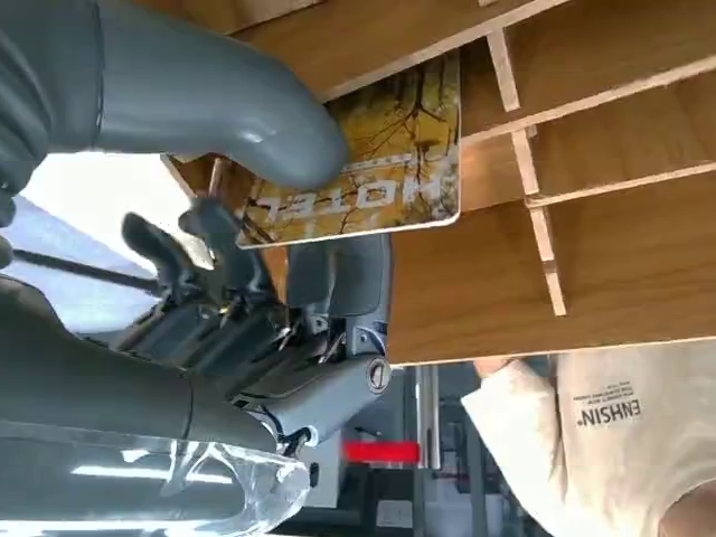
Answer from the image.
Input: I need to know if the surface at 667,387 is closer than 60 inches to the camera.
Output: Yes.
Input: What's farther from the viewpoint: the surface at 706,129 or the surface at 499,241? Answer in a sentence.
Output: Of the surface at 706,129 and the surface at 499,241, the one sitting further away is the surface at 499,241.
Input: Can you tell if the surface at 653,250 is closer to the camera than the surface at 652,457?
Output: Yes.
